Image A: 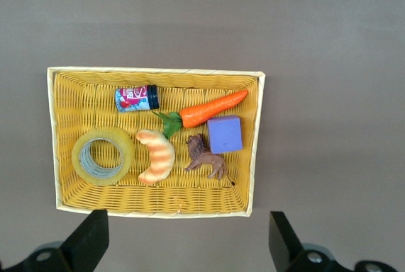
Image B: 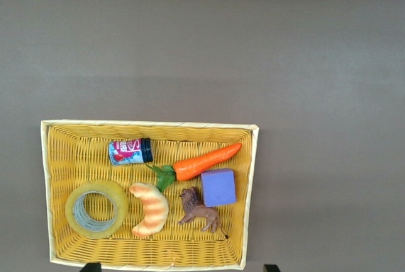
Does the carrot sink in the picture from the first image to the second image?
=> yes
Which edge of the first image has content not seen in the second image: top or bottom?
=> bottom
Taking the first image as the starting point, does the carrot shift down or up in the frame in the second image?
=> down
